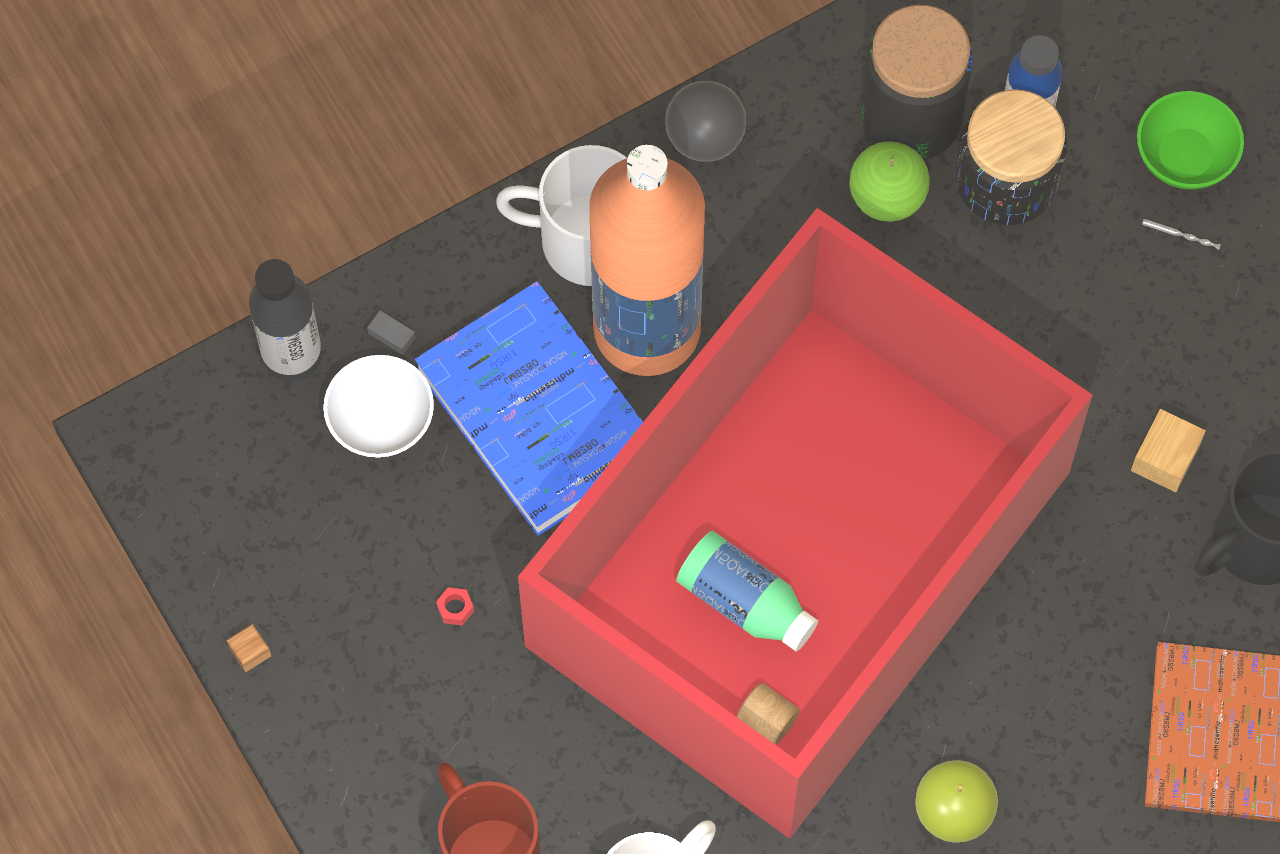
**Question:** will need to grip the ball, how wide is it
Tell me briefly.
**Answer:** The real-world width of the ball is close to 6 cm.

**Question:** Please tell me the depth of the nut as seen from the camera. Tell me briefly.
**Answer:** Measured from the camera, the nut is 297 cm away.

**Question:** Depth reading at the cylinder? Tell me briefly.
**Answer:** Along the camera's viewing axis, the cylinder is 290 cm out.

